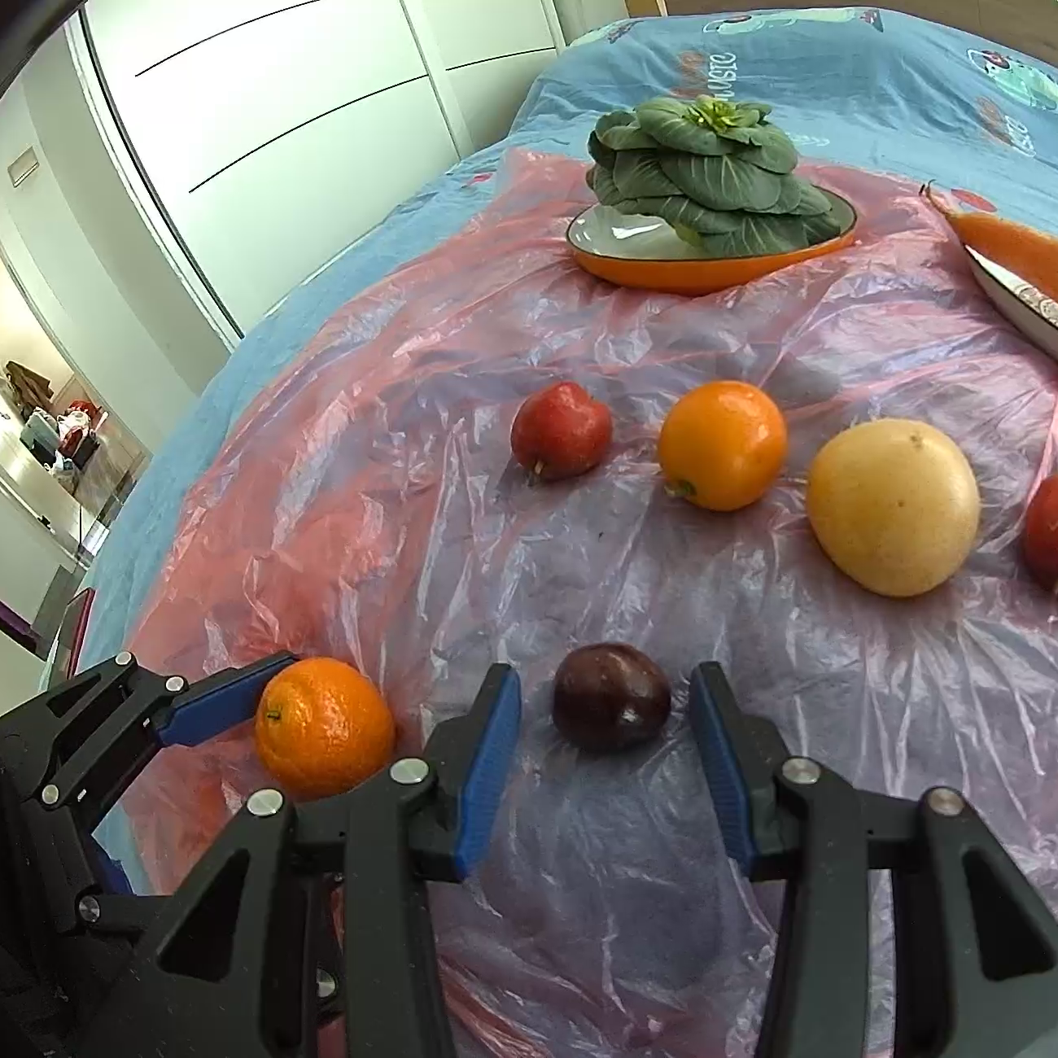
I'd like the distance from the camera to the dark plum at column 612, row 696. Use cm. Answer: 10.8
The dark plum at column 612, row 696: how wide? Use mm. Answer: 28
